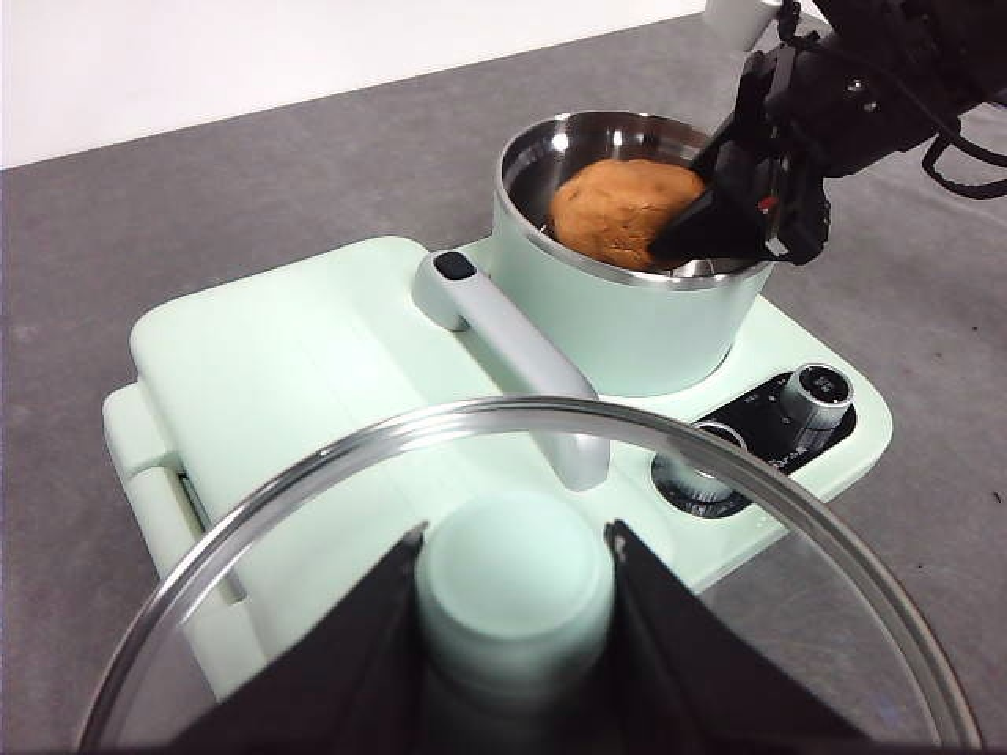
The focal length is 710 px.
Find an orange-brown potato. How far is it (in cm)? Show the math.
Position in the image: (609, 211)
Edges: (556, 194), (668, 220)
Size in the image = √((668 - 556)² + (220 - 194)²) = 115 px
Actual size ≈ 6.3 cm
Depth = focal length · actual size / size in the image = 710 · 6.3 / 115 = 38.9 cm
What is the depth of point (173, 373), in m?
0.336
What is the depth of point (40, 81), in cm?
54.5
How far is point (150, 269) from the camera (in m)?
0.505
